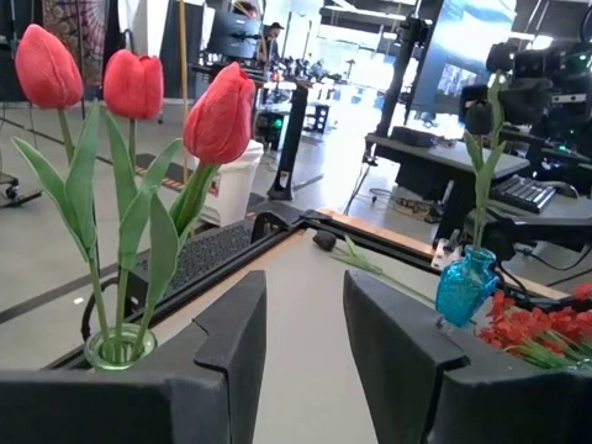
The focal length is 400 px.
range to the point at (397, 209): 393 cm
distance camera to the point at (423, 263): 82 cm
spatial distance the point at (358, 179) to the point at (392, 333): 460 cm
